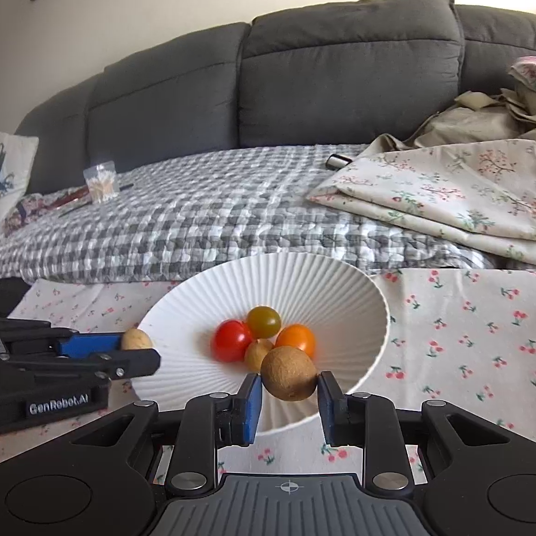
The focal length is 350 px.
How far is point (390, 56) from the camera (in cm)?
64.1
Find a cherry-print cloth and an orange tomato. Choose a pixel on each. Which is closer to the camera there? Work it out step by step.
Cherry-print cloth: pixel (529, 352), depth ≈ 22.8 cm
Orange tomato: pixel (296, 335), depth ≈ 26.3 cm
Compare the depths: 22.8 < 26.3
Closer to the camera: cherry-print cloth
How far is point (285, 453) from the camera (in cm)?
21.7
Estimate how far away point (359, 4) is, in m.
0.66
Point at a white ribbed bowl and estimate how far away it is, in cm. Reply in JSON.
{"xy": [324, 293], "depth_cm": 31.6}
